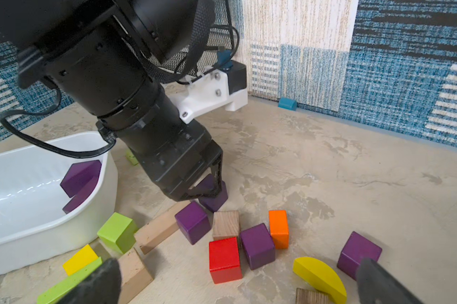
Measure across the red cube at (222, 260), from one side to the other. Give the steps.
Actual size ≈ 3.0 cm
Edge pixels: (209, 262), (239, 258)
Size in the image = √((239 - 209)² + (262 - 258)²) = 30 px
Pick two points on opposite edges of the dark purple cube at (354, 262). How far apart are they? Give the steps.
Actual size ≈ 3.9 cm
Edge pixels: (347, 274), (368, 240)
Size in the image = √((368 - 347)² + (274 - 240)²) = 40 px
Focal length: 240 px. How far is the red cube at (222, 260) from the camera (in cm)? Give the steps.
Distance from the camera = focal length × actual size / size in the image = 240 × 3.0 / 30 = 24.0 cm
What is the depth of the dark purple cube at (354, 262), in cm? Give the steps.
Distance from the camera = focal length × actual size / size in the image = 240 × 3.9 / 40 = 23.4 cm
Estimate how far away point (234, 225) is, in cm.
27.2
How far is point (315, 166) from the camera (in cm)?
36.4
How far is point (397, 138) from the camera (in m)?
0.39
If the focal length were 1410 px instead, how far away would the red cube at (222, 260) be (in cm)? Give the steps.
Distance from the camera = focal length × actual size / size in the image = 1410 × 3.0 / 30 = 141.0 cm
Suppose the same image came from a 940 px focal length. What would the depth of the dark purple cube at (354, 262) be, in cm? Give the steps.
Distance from the camera = focal length × actual size / size in the image = 940 × 3.9 / 40 = 91.7 cm
